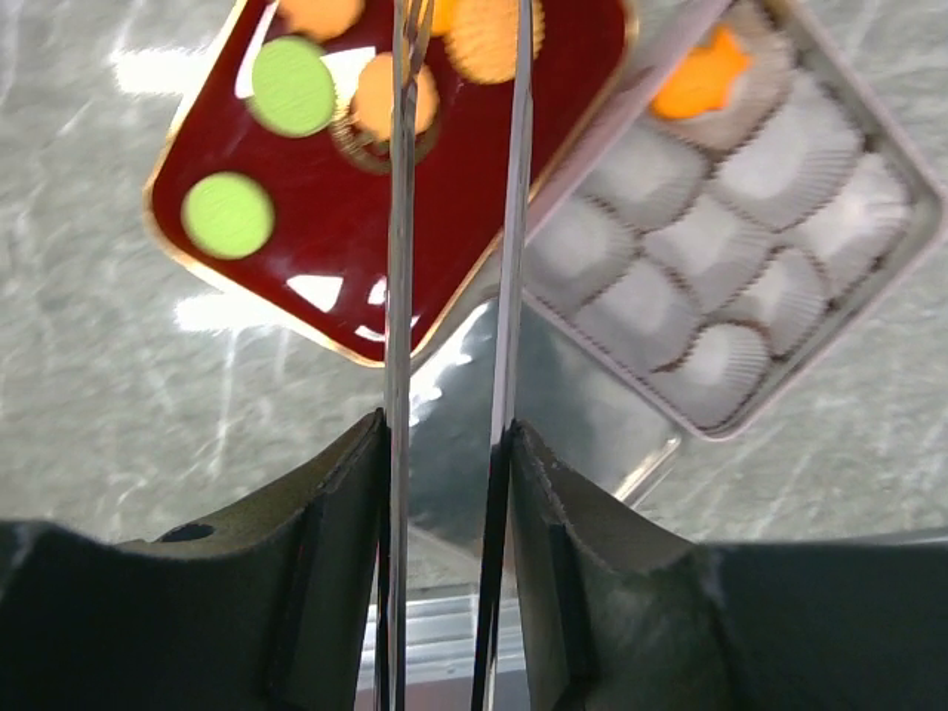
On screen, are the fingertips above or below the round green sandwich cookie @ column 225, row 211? Below.
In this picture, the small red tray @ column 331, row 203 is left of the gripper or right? Left.
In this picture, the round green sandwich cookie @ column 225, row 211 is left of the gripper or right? Left.
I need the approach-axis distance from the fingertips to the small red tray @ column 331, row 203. About 18.9 centimetres.
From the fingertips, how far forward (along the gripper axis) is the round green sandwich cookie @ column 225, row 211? About 17.4 centimetres.
